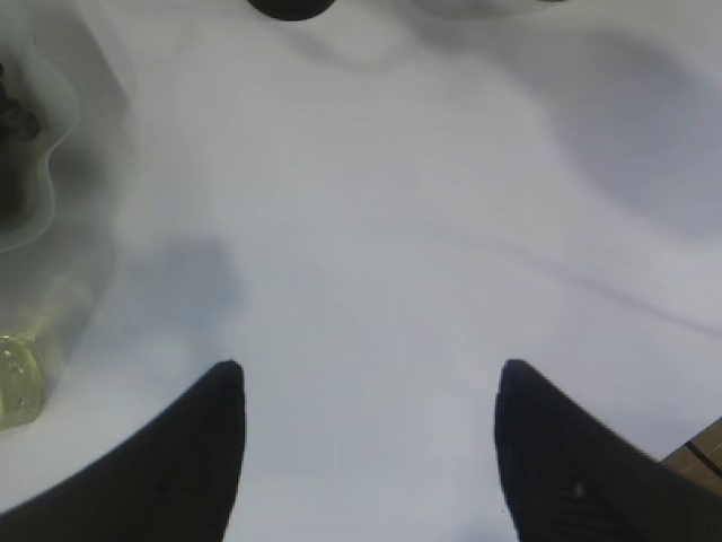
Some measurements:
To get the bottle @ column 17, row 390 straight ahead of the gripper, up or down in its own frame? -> Down.
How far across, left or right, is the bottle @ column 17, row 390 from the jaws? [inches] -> Left: 8.1 inches.
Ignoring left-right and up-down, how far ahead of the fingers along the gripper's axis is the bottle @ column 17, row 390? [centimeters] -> Approximately 17.6 centimeters.
